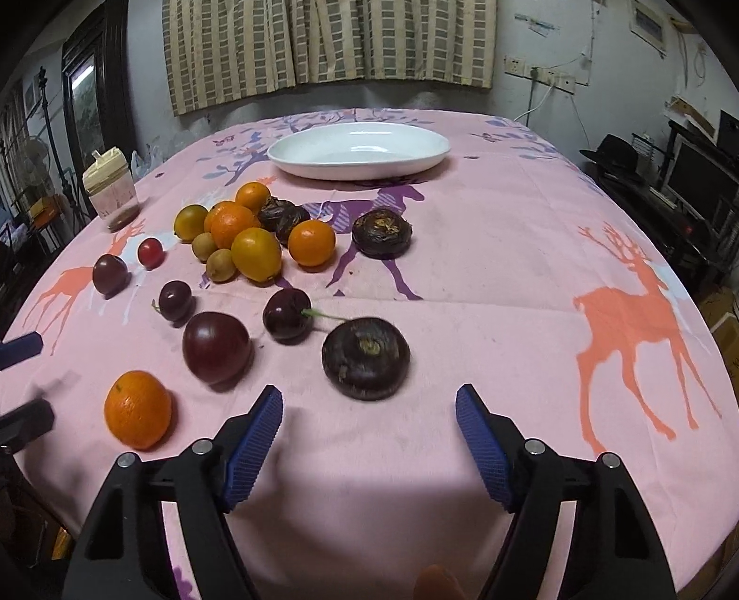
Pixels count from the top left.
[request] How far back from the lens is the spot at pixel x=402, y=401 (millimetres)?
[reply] 132
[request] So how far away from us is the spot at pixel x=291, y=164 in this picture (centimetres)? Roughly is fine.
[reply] 29
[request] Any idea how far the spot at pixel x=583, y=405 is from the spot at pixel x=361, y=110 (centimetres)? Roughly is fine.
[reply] 79
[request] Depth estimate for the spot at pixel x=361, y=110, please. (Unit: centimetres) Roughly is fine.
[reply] 65
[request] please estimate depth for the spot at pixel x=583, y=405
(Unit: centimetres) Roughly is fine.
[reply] 12
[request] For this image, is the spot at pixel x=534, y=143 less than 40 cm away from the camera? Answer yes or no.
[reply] no
